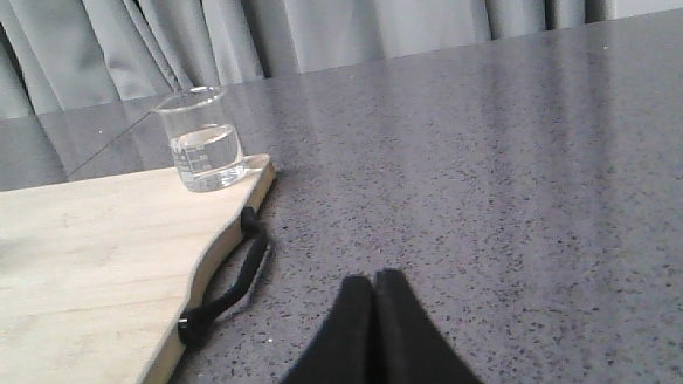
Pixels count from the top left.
Tell me the sideways offset of the black strap handle located at [249, 268] relative to the end effector. I need it in centimeters. Number only. Use signs: + is right. -> -6.4
Along the gripper's pointing direction, how far is the fingertip plane from the black strap handle located at [249, 268]? I need it in centimeters. Number only. -> 15.5
